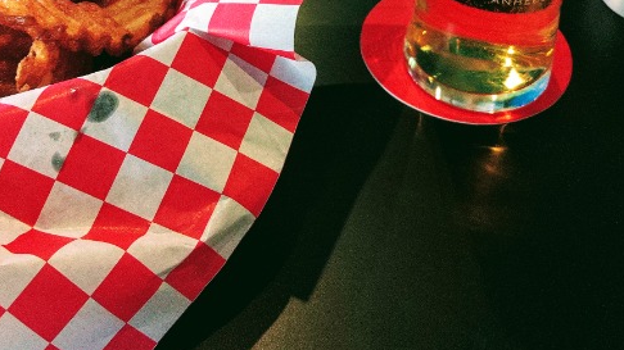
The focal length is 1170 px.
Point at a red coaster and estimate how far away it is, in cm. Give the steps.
Position in the image: (408, 90)
Endpoints: (360, 39), (552, 103)
Apparent span = sqrt((552 - 360)^2 + (103 - 39)^2) = 202 px
Actual span: about 9.4 cm
Distance from the camera = focal length * actual span / apparent span = 1170 * 9.4 / 202 = 54.4 cm
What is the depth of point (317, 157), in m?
0.491
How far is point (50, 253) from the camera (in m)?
0.423
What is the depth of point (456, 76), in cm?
51.9
